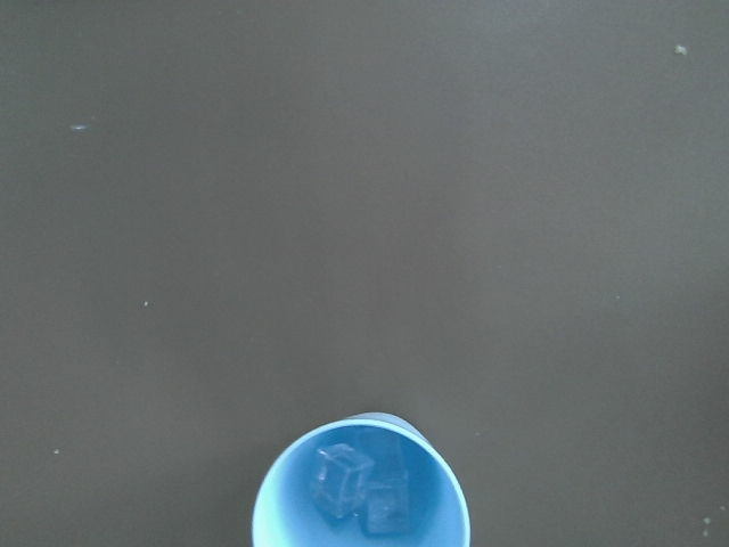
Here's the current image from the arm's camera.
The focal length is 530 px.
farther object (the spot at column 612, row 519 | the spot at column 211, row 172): the spot at column 211, row 172
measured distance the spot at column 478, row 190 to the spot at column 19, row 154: 266 mm
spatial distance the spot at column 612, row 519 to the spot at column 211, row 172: 274 mm
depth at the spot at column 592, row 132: 276 mm
